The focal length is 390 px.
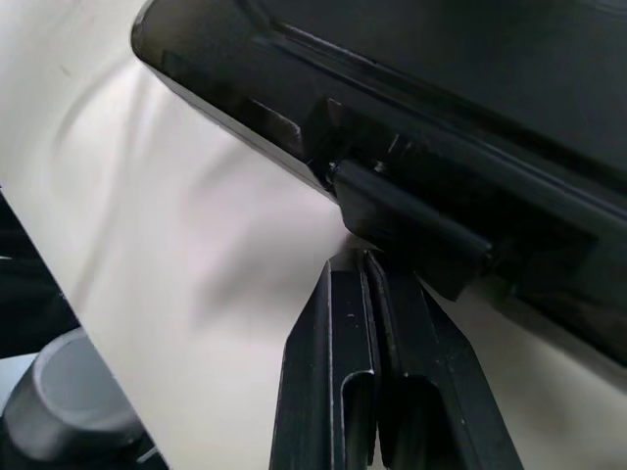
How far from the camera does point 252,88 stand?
7.3 centimetres

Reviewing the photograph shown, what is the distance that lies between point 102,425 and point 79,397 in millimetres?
24

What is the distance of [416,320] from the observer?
65 mm

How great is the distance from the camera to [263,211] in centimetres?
11.5

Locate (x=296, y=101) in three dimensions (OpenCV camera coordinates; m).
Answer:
(-0.003, -0.024, 0.070)

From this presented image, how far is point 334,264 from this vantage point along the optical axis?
0.081 metres

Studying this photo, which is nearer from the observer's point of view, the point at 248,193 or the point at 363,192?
the point at 363,192

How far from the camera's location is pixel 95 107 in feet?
0.520

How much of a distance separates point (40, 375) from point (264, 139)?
0.268m

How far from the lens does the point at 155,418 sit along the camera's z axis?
0.111 m

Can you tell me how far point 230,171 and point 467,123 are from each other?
0.080 metres

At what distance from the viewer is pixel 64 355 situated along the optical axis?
265 mm

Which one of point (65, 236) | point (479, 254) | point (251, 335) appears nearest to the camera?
point (479, 254)

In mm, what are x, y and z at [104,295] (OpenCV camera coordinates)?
(-70, 20, 131)

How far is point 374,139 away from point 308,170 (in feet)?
0.045

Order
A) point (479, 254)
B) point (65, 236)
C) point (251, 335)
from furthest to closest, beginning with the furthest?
point (65, 236), point (251, 335), point (479, 254)

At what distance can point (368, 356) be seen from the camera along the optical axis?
59 millimetres

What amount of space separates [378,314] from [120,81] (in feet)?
0.485

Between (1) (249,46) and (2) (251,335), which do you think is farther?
(2) (251,335)

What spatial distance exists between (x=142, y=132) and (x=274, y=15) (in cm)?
8.9

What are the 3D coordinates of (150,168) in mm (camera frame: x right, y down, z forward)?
(-57, -24, 138)

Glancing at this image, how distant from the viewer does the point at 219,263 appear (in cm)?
11.6

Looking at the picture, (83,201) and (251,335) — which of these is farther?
(83,201)
